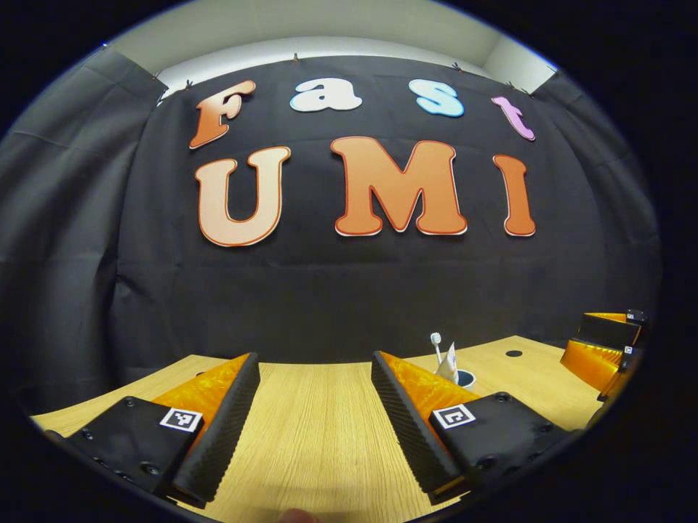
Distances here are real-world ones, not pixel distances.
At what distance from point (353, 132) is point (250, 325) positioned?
0.732 m

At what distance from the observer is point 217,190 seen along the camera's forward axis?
23.77 inches

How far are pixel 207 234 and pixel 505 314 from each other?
968 mm

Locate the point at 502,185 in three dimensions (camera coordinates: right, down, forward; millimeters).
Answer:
(541, -292, 632)

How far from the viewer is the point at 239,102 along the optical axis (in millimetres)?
628

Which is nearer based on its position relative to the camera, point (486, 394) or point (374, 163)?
point (486, 394)

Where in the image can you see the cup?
[465, 378]

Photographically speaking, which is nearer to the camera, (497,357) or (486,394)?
(486,394)

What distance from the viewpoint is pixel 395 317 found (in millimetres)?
601

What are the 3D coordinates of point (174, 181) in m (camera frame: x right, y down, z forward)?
(-0.605, -0.334, 0.608)

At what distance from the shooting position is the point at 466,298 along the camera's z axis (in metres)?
0.606

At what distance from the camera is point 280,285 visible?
0.602 m

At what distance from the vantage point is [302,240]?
608mm

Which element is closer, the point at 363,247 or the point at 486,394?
the point at 486,394

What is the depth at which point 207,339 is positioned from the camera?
58.1 cm

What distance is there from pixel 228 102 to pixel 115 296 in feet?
3.191

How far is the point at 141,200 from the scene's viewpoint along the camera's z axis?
552mm

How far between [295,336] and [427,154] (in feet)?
2.400
